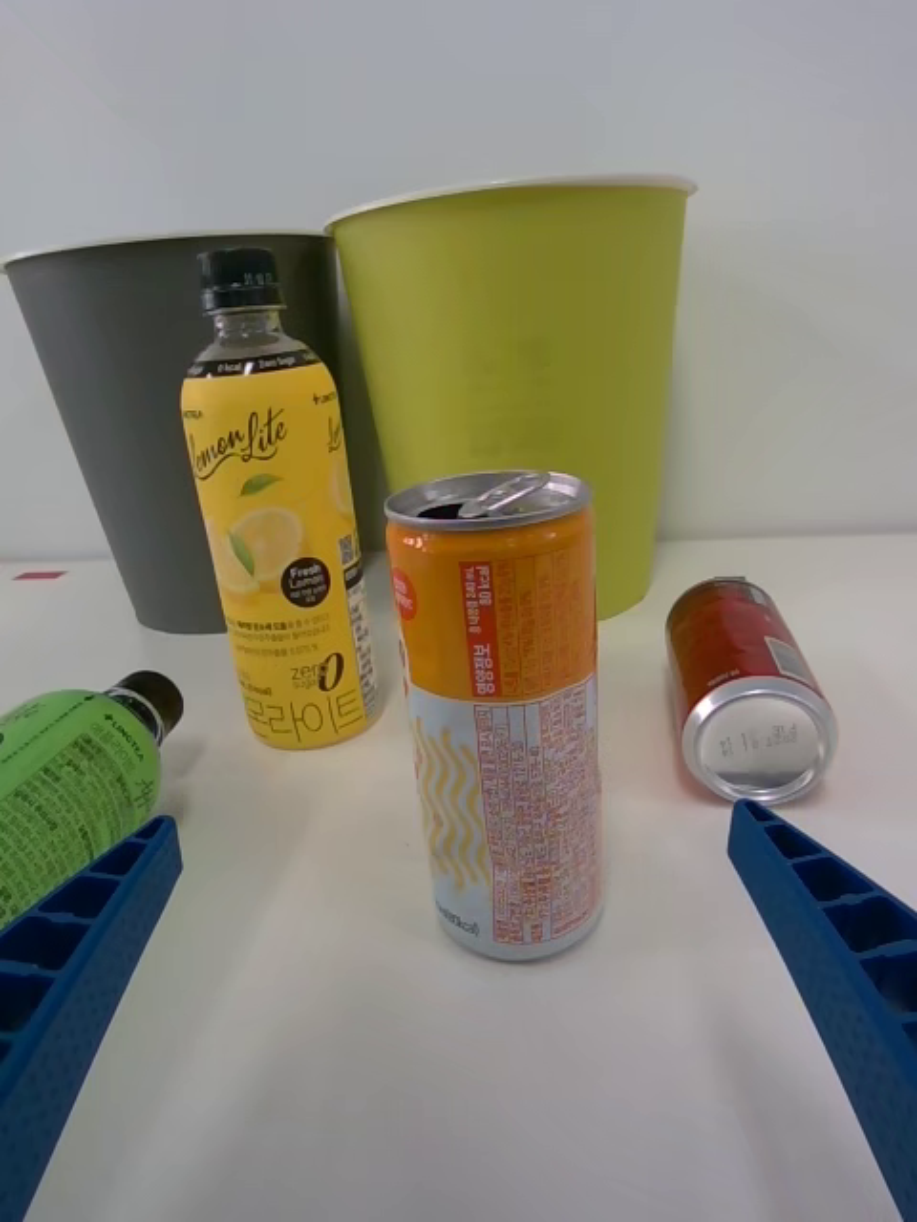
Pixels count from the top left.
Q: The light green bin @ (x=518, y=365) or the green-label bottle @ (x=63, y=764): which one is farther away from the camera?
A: light green bin
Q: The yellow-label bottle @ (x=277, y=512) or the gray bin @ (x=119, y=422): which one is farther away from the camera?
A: gray bin
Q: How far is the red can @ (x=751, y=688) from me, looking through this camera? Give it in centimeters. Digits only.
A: 25.3
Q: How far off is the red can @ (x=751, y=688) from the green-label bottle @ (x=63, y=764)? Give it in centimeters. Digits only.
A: 22.8
